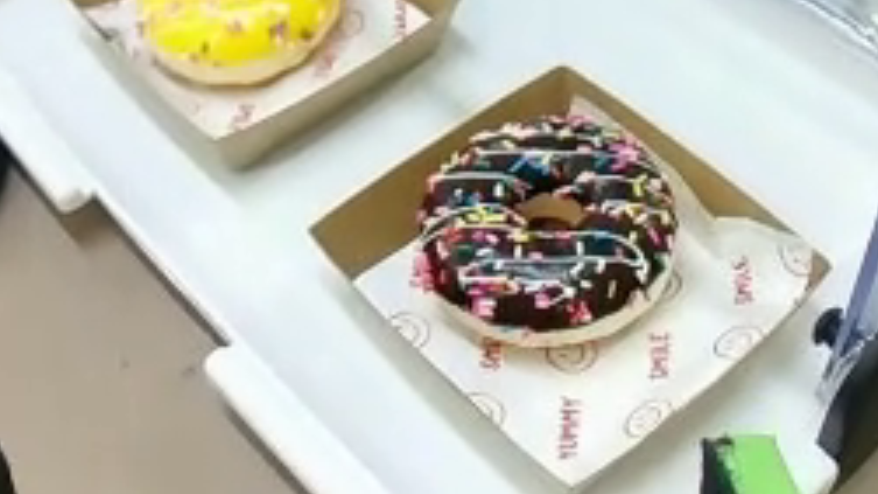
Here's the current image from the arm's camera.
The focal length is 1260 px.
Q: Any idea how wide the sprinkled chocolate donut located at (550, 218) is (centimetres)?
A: Something like 9.1 cm.
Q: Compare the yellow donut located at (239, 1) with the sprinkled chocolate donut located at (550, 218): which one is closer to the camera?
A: The sprinkled chocolate donut sits closer.
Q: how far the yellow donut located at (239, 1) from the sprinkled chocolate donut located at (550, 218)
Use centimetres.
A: Estimated: 17.9 cm.
